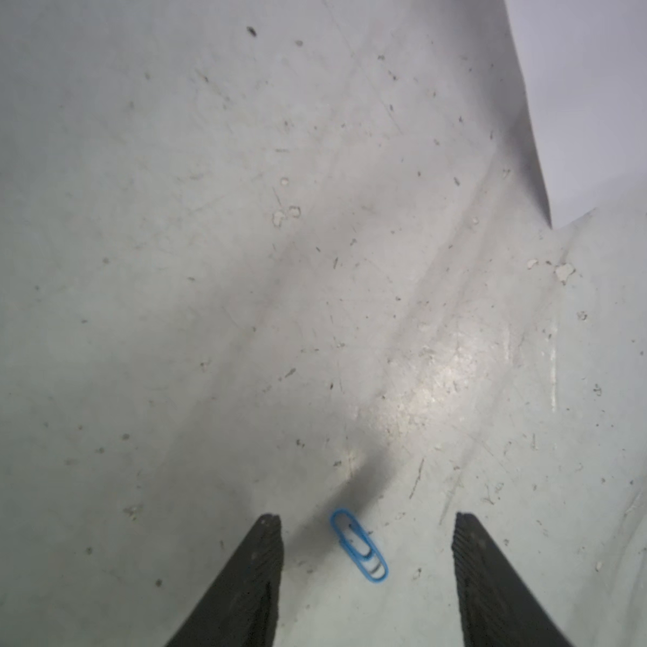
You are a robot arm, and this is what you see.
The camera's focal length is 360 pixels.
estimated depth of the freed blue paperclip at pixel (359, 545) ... 11 centimetres
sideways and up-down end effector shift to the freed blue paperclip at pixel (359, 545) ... 0 centimetres left, 2 centimetres down
